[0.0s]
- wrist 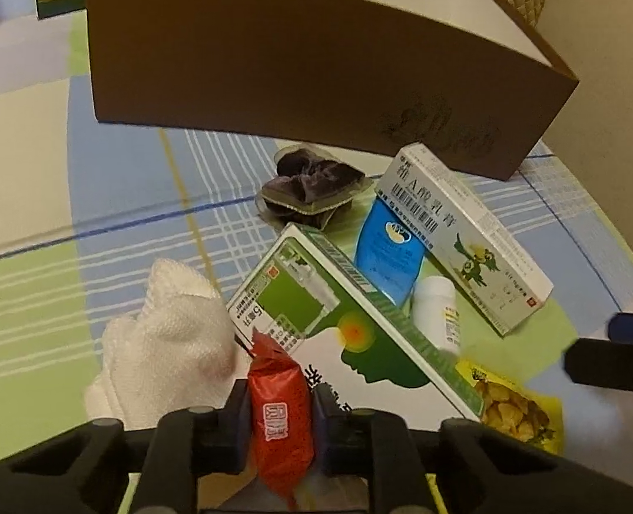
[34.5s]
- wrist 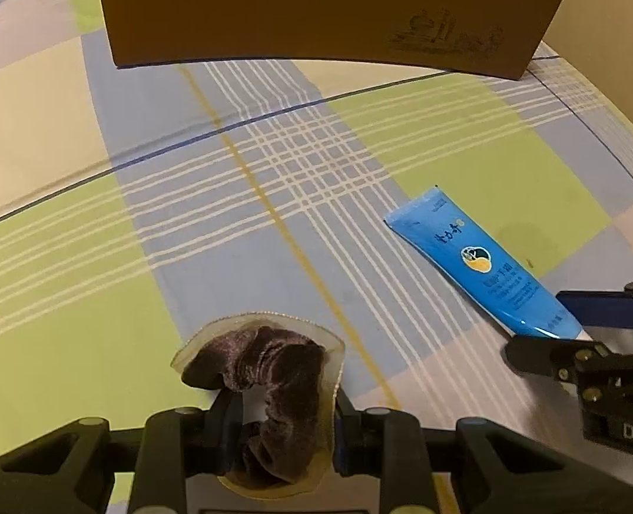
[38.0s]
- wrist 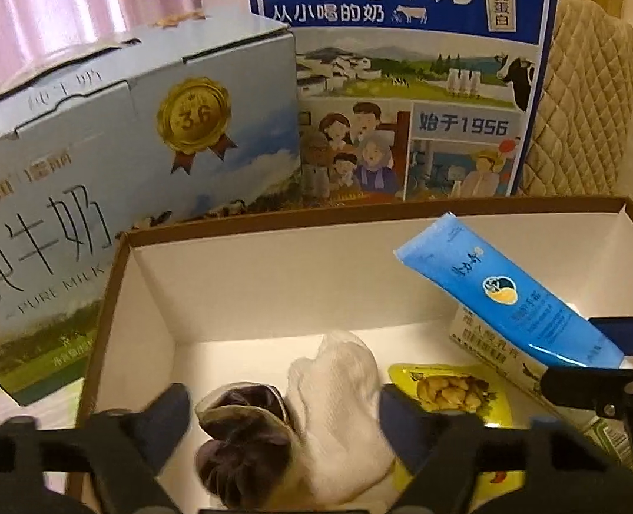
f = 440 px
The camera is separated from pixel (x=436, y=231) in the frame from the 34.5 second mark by 9.2 in.
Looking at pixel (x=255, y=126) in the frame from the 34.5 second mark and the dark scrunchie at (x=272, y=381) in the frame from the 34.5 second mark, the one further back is pixel (x=255, y=126) in the frame from the 34.5 second mark.
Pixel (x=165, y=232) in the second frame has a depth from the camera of 8.7 in.
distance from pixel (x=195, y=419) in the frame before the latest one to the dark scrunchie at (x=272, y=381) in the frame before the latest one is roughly 1.2 in
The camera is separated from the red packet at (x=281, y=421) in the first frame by 5.1 in.
